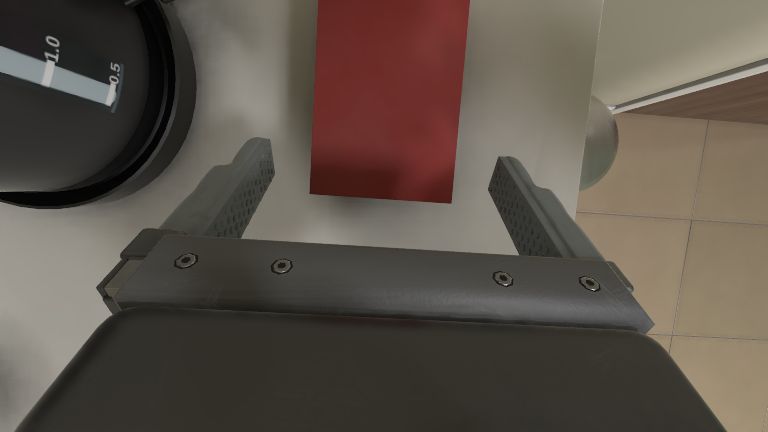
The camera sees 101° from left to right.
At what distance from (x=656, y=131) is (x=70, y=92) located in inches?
60.48

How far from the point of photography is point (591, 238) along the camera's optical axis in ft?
3.902

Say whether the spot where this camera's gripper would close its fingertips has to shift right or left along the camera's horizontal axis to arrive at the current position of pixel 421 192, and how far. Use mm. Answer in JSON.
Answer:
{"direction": "right", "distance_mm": 20}

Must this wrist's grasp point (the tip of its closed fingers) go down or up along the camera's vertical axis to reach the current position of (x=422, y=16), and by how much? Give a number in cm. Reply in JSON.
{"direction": "up", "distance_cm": 7.5}

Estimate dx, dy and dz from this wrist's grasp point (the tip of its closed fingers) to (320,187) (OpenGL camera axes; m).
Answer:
(-0.034, -0.011, -0.007)

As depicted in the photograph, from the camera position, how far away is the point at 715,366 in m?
1.265

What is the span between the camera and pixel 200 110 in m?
0.230

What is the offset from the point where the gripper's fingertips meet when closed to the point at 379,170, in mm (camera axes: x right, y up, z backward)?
(-3, -2, -7)

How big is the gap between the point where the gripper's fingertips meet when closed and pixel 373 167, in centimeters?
0.9

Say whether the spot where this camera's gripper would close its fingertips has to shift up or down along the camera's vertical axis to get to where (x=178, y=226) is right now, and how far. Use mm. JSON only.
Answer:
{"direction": "down", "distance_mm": 29}

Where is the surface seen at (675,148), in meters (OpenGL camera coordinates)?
(1.063, 0.246, -1.166)

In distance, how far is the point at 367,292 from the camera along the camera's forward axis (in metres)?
0.068

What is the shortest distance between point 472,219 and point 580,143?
3.94 inches

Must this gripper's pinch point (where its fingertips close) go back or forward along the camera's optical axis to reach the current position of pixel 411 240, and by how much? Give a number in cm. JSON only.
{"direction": "forward", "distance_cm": 8.5}

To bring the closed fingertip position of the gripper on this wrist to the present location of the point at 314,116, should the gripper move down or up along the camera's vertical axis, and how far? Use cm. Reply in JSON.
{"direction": "up", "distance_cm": 2.5}

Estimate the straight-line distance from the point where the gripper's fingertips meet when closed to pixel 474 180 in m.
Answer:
0.107

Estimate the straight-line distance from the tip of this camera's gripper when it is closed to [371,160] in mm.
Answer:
10

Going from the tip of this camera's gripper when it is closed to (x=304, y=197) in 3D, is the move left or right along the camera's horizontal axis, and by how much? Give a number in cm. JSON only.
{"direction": "left", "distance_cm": 6.0}

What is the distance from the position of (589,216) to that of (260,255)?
1.358 meters

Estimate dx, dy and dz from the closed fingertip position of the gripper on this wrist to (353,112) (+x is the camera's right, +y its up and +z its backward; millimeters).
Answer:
(-16, 28, -3)
